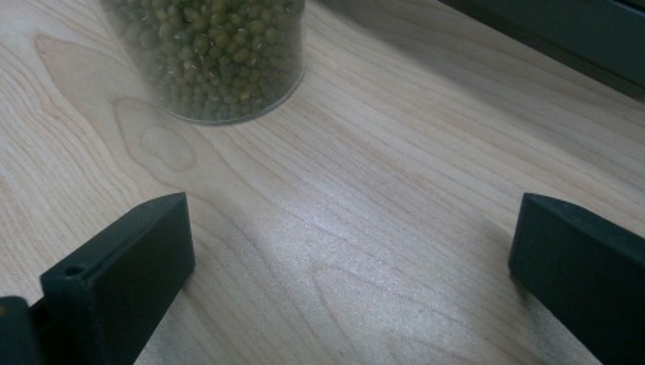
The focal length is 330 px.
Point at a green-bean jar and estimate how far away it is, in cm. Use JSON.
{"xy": [213, 49], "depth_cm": 8.9}
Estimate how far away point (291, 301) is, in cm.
8.6
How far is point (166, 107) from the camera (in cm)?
11.1
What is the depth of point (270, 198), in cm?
10.0
